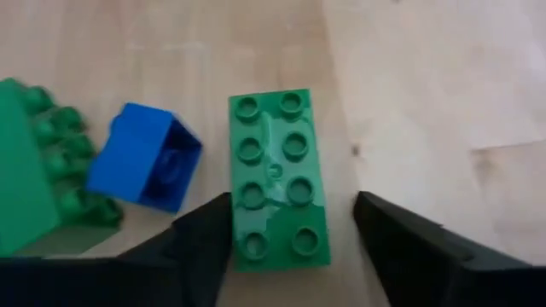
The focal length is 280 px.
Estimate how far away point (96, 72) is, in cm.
10.5
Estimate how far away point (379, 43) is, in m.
0.101
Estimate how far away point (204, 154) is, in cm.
9.7
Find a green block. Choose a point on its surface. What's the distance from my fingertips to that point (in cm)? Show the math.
Where the fingertips would meet: pixel (300, 201), depth ≈ 10.9 cm
Green block: pixel (277, 193), depth ≈ 7.3 cm
Ahead = object depth − fingertip depth = 7.3 − 10.9 = -3.6 cm
Right of the fingertips ≈ -0.9 cm
Down from the fingertips ≈ -0.8 cm
Distance = √(ahead² + right² + down²) = √((-3.6)² + (-0.9)² + (-0.8)²) = 3.8 cm
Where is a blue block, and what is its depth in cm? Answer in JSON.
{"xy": [145, 163], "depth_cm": 7.3}
